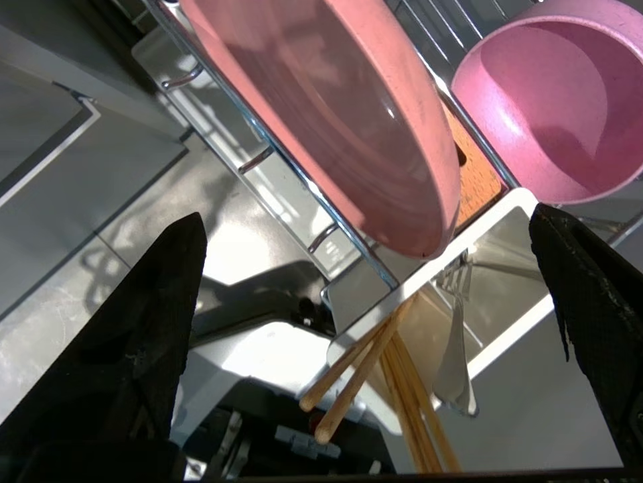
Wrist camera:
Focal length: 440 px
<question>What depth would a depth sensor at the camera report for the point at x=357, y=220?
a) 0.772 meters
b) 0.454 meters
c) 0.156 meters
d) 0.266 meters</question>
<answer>d) 0.266 meters</answer>
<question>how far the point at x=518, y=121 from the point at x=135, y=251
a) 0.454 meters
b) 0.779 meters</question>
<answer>b) 0.779 meters</answer>
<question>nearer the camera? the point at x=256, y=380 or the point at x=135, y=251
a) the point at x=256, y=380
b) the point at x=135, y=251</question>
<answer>a) the point at x=256, y=380</answer>
